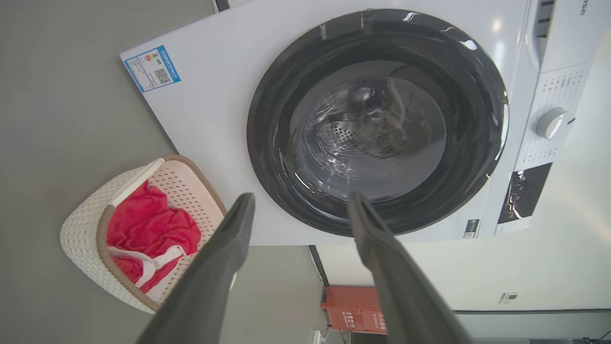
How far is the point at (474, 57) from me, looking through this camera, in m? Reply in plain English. From the lens, the point at (474, 57) is about 0.355 m away.
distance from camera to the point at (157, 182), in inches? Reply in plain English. The distance between the lens and the point at (157, 182) is 20.3 in.
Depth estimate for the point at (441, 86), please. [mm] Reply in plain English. The range from the camera to the point at (441, 86) is 394 mm.
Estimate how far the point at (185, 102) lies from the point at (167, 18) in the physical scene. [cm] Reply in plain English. Straight-line distance, the point at (167, 18) to the point at (185, 102): 35.4 cm.
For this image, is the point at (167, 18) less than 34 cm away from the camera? no
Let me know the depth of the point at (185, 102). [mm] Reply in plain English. The camera sees the point at (185, 102) at a depth of 515 mm.
